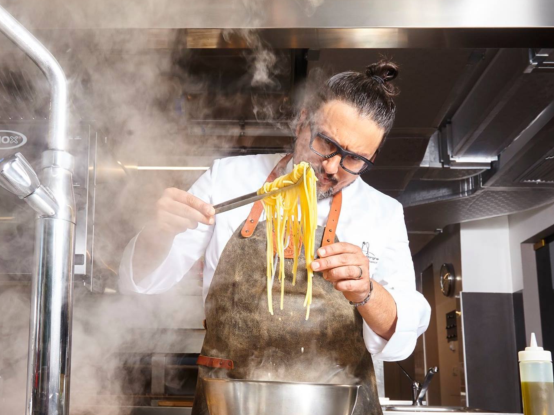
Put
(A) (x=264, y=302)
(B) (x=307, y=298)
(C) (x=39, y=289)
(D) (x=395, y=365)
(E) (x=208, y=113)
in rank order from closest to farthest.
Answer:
1. (C) (x=39, y=289)
2. (B) (x=307, y=298)
3. (A) (x=264, y=302)
4. (E) (x=208, y=113)
5. (D) (x=395, y=365)

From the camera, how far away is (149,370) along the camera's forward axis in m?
3.07

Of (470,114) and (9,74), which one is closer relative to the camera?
(9,74)

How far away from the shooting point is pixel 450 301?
691 centimetres

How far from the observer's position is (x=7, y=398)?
2406 mm

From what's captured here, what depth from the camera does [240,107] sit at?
2544mm

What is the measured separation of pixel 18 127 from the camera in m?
2.41

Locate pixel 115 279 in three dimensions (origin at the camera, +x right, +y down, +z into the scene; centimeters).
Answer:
(-78, 35, 276)

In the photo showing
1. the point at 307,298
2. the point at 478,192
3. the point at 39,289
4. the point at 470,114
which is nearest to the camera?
the point at 39,289

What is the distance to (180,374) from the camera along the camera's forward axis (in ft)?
10.0

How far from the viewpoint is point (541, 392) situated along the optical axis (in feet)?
4.45

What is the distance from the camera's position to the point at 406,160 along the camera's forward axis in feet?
11.4

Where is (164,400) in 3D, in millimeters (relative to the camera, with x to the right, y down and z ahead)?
(-580, 995, 2948)

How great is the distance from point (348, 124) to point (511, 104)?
1674 mm

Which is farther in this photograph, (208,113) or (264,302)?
(208,113)

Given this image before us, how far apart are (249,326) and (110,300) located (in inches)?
60.6

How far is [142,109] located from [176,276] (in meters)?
1.08

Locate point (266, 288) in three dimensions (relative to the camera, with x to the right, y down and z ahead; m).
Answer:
(-0.03, 0.21, 1.53)

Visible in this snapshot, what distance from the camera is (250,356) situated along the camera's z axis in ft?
5.11

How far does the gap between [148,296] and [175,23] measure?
5.76ft

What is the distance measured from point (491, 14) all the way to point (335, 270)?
3.14 ft

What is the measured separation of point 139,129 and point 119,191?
30 cm

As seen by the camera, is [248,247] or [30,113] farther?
[30,113]
